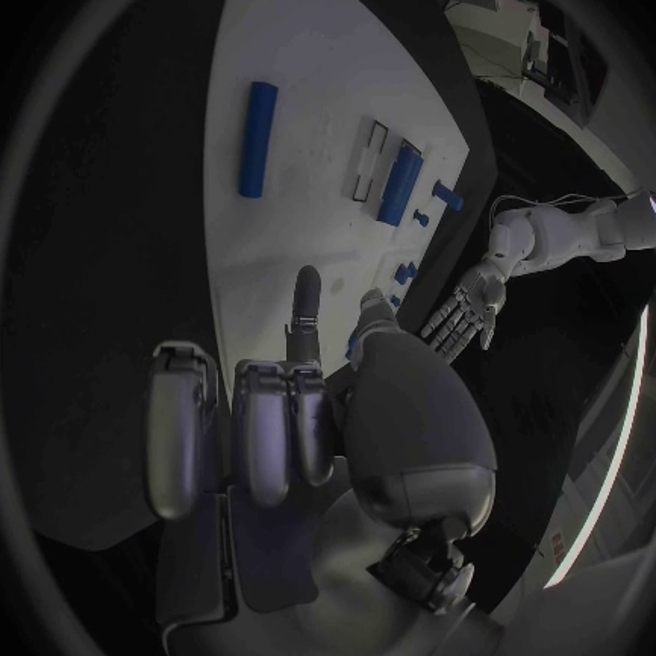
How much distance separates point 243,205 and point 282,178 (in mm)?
31

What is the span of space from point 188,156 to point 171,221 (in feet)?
0.10

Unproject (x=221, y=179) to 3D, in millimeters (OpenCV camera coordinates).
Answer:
(-62, -70, 100)

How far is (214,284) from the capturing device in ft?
0.44

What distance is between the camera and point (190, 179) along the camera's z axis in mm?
89

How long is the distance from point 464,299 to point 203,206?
436 millimetres

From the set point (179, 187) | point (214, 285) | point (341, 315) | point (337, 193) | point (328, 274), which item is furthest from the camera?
point (341, 315)

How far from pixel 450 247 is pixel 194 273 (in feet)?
1.91

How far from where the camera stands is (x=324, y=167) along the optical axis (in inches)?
5.52

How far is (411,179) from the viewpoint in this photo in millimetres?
161

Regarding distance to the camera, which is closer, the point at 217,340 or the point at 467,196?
the point at 217,340

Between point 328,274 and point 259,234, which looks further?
point 328,274

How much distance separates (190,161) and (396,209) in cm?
16.9

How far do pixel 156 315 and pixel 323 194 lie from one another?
14.7 centimetres

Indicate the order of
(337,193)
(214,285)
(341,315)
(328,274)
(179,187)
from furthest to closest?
(341,315) > (328,274) > (337,193) > (214,285) > (179,187)

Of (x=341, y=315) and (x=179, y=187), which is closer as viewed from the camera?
(x=179, y=187)

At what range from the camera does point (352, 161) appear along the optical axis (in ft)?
0.49

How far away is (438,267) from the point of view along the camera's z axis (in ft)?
1.65

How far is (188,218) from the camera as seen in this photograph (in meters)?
0.10

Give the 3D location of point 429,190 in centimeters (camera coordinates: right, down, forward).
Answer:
(13.9, -15.5, 24.1)

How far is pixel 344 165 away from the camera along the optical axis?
149 mm

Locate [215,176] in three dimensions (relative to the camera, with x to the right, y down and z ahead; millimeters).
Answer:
(-64, -71, 96)

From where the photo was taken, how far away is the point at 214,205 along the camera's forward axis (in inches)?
4.13
